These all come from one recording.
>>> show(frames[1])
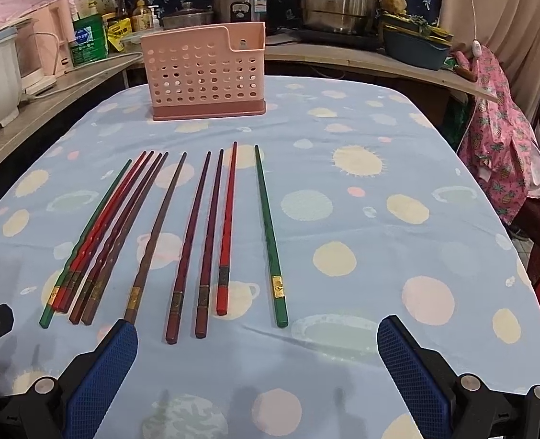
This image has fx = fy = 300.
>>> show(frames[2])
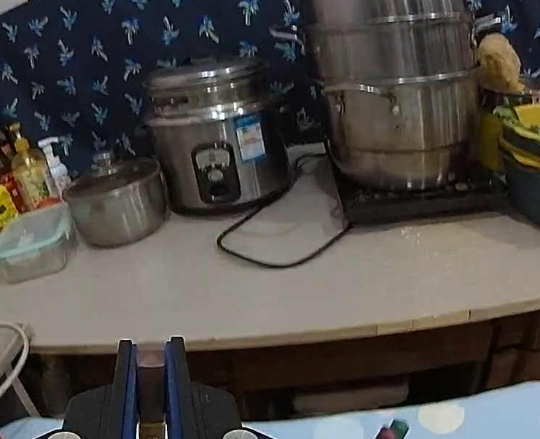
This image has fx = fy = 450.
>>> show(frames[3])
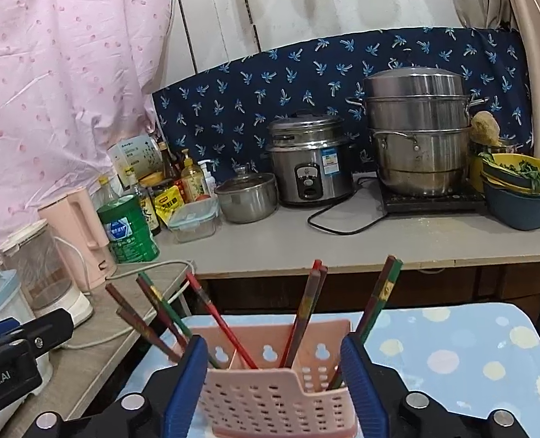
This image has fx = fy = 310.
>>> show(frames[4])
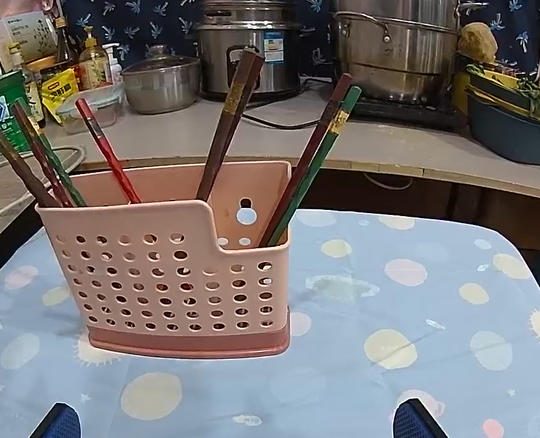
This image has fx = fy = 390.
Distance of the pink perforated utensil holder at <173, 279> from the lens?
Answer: Maybe 10.7 inches.
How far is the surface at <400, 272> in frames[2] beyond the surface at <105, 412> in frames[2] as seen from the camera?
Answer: Estimated 19.5 inches.
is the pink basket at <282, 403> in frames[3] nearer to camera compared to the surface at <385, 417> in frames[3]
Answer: No
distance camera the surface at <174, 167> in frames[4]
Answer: Somewhere near 11.6 inches.
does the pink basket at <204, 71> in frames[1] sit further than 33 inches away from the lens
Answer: No
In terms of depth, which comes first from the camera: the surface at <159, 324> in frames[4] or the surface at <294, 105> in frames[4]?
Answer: The surface at <159, 324> in frames[4], it seems.
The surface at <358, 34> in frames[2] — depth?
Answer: I'd say 22.9 inches.
